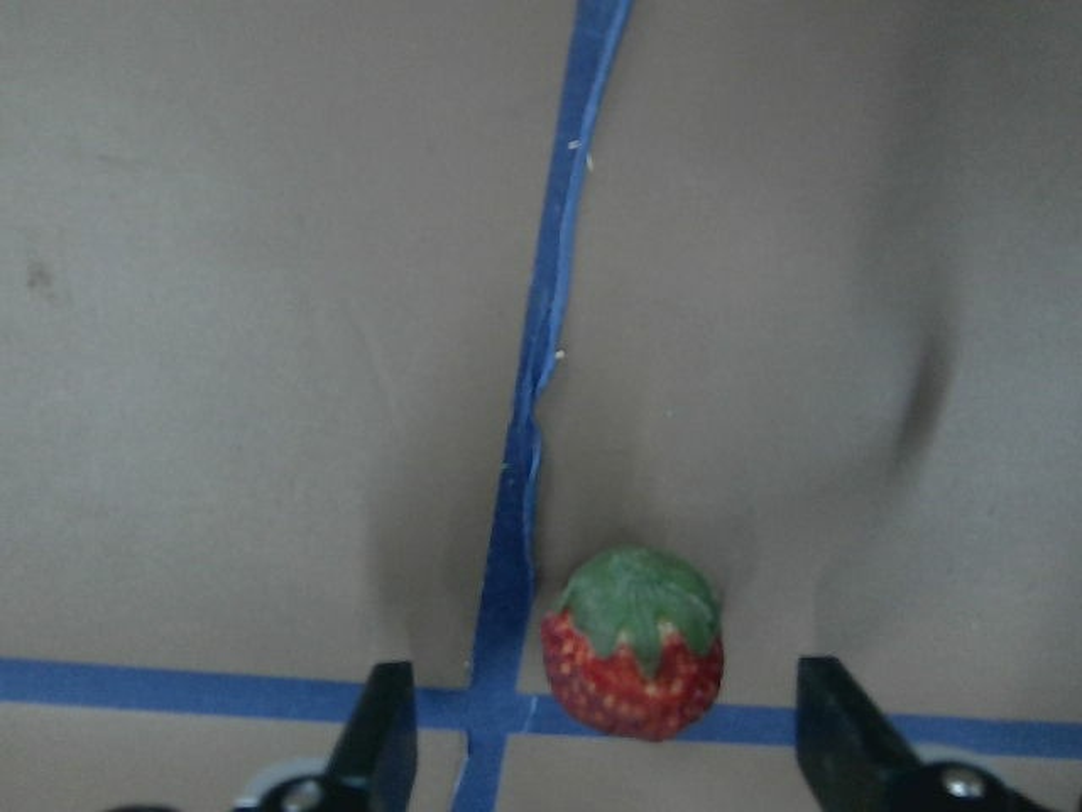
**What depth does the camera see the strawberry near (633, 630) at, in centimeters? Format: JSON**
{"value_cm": 13.3}

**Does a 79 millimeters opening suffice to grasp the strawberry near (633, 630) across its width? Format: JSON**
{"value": true}

